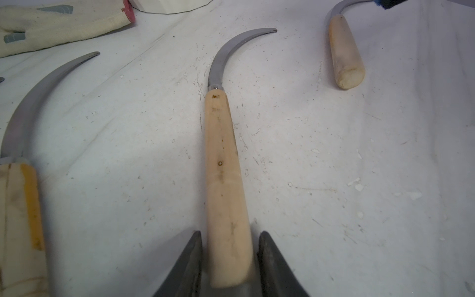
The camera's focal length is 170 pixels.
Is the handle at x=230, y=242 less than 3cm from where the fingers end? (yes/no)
Yes

